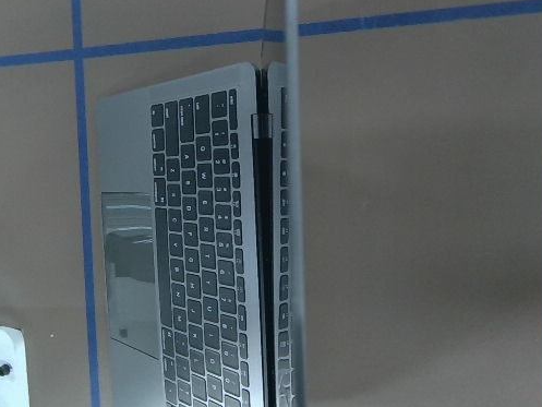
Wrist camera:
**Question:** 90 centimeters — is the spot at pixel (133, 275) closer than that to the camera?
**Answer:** Yep

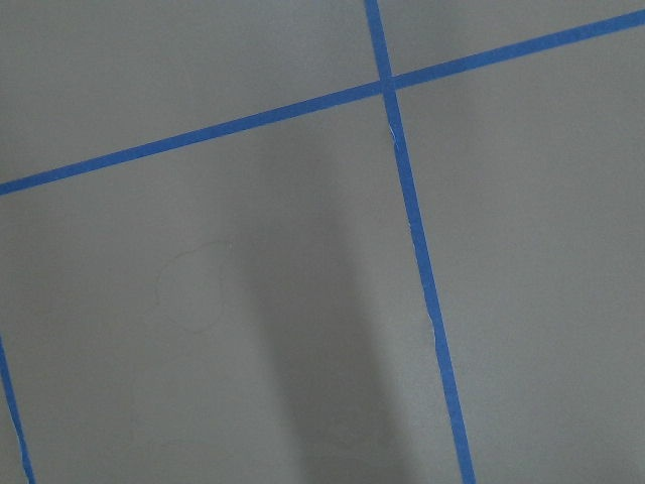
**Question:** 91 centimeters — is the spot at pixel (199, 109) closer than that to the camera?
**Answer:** Yep

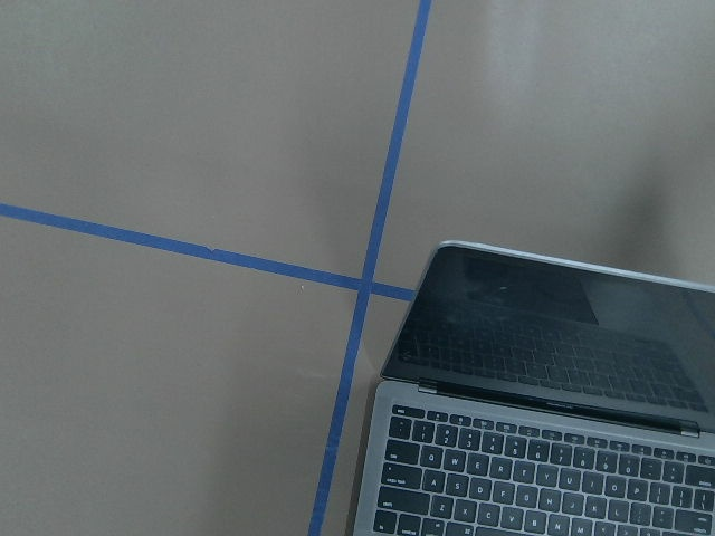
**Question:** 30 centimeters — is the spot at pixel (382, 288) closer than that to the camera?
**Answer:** Nope

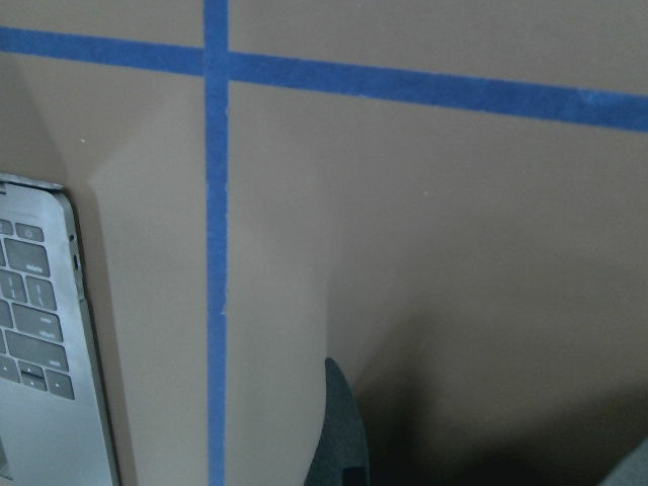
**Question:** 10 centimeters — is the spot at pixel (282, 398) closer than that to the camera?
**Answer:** Nope

